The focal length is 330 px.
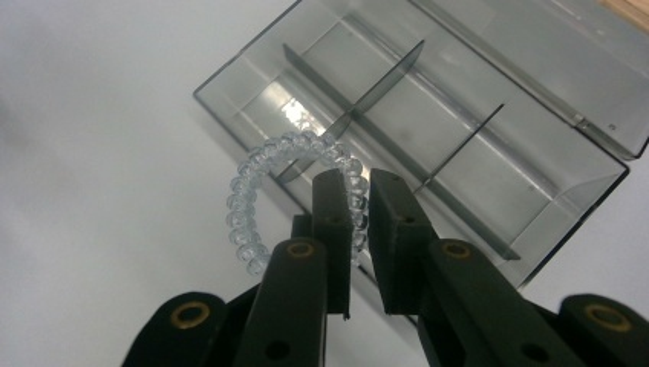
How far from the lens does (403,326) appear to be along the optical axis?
18.5 cm

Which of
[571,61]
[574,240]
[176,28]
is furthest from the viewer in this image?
[176,28]

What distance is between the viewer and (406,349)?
18.3 cm

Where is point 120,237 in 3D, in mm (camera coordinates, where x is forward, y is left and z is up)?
(207, 127, -34)

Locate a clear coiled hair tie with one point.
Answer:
(260, 199)

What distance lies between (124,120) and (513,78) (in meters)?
0.24

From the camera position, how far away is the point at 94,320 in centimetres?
19.9

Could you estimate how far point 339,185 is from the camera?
0.09 m

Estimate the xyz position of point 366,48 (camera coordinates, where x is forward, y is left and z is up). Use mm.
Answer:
(220, -29, 91)

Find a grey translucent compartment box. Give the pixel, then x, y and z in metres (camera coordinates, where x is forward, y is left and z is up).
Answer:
(458, 121), at (0.204, -0.083, 0.039)

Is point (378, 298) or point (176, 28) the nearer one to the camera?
point (378, 298)

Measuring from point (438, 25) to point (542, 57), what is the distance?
88 mm

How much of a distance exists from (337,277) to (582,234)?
183 millimetres

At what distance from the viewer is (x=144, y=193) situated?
0.21 m

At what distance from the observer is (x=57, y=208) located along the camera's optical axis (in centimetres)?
21.4

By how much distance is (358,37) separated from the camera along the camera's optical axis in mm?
222

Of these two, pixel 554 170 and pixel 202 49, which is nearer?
pixel 554 170

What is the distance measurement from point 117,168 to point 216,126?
7.1cm

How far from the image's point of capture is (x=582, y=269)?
0.18 meters
